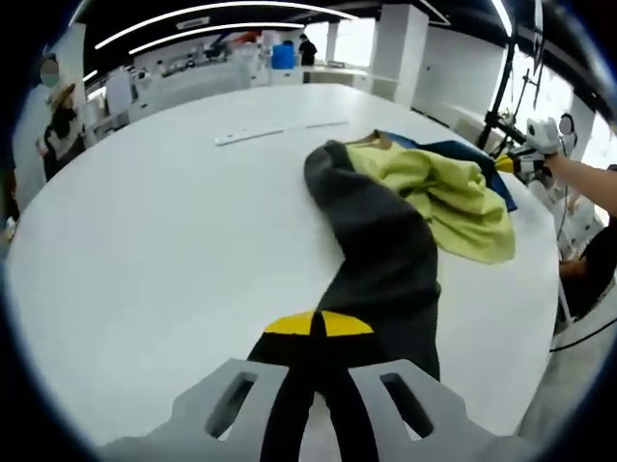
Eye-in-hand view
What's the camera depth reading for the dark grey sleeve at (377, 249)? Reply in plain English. 16.0 cm.
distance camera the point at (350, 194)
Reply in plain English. I'd say 18.1 cm.
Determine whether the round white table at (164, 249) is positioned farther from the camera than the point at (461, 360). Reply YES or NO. YES
